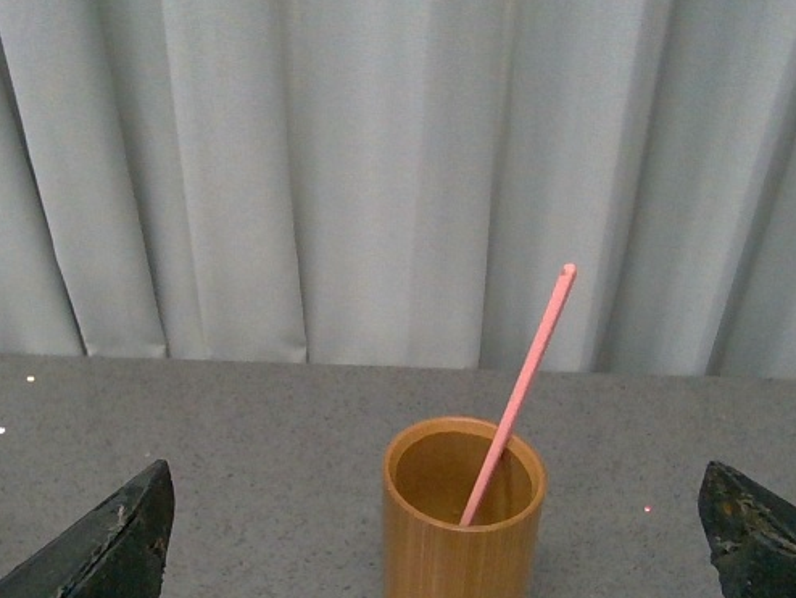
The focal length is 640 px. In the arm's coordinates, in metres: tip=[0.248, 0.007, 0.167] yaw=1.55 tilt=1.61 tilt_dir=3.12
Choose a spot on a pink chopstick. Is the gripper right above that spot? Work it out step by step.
Pink chopstick: pixel (566, 281)
Spot straight below the gripper: below the picture
Gap right in the picture ≈ 0.087 m
Gap up in the picture ≈ 0.221 m
Picture right, in the arm's axes = (cos(yaw), sin(yaw)) = (cos(1.55), sin(1.55)) = (0.021, 1.000)
Picture up, in the arm's axes = (-sin(yaw), cos(yaw)) = (-1.000, 0.021)
Move = gap right × picture right + gap up × picture up = 0.087 × (0.021, 1.000) + 0.221 × (-1.000, 0.021) = (-0.219, 0.092) m
Target = tip + move = (0.248, 0.007) + (-0.219, 0.092) = (0.029, 0.099) m
Length of the move = √((-0.219)² + 0.092²) = 0.238 m
Lined up (within 0.02 m)? 0.238 ≥ 0.02, so no
